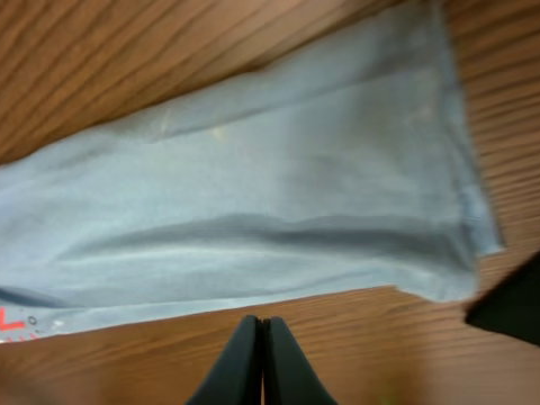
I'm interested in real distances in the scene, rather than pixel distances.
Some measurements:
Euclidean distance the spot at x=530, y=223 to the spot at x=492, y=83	8.2 cm
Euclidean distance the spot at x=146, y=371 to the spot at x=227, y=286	20.9 cm
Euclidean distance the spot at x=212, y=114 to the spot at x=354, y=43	8.2 cm
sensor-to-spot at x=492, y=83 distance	15.9 cm
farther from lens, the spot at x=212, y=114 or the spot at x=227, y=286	the spot at x=227, y=286
